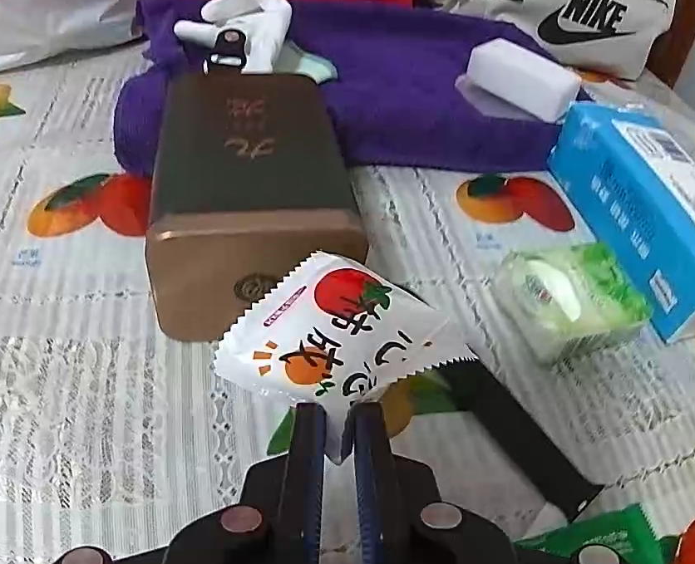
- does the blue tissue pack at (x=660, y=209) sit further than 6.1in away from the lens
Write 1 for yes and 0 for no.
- 1
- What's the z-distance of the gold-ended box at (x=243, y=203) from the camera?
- 6.9in.
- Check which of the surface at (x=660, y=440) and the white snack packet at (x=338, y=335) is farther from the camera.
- The surface at (x=660, y=440).
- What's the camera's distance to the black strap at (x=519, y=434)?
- 7.8in.
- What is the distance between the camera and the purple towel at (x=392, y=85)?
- 14.8in.
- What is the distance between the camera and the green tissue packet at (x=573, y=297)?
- 8.8in.
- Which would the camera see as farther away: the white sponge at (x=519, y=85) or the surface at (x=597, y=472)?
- The white sponge at (x=519, y=85).
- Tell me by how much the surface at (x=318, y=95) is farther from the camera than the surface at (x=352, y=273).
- 3.4in.
